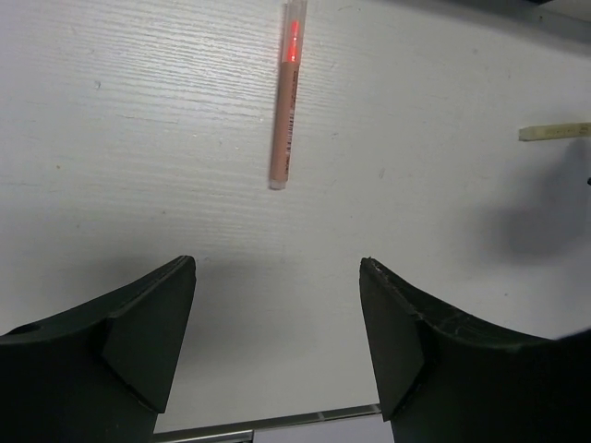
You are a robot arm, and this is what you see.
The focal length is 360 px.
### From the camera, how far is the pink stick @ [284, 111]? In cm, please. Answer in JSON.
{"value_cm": 23.5}

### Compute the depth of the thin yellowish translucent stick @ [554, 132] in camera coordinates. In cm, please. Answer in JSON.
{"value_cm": 31.4}

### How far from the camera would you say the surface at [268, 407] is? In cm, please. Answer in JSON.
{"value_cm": 28.8}

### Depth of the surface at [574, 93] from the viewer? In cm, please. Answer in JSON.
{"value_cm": 32.0}

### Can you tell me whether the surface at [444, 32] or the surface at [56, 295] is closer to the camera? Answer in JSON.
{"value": "surface at [56, 295]"}

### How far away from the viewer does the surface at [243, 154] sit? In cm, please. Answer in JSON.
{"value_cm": 24.0}

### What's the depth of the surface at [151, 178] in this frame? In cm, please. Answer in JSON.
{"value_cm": 22.6}

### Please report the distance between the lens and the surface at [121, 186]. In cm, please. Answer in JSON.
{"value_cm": 22.1}

